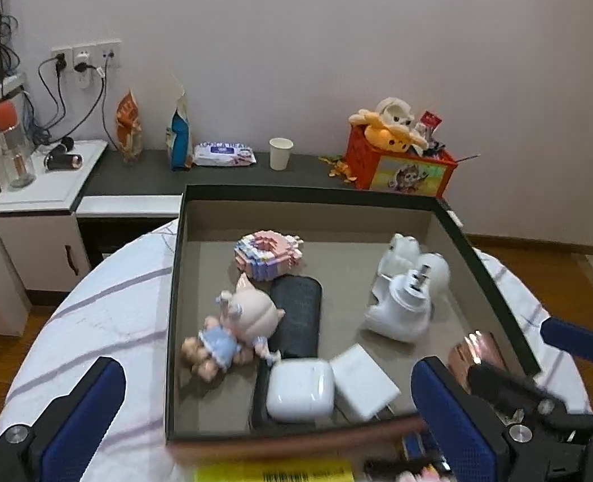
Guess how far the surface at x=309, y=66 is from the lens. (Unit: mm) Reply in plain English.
1026 millimetres, roughly.
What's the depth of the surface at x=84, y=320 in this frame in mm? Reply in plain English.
Approximately 248 millimetres.
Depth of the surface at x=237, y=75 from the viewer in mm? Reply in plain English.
The camera is 1007 millimetres from the surface at x=237, y=75.
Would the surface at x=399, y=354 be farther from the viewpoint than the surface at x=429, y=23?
No.
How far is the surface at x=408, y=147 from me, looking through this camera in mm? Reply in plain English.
The surface at x=408, y=147 sits about 986 millimetres away.
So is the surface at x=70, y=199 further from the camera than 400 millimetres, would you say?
Yes.
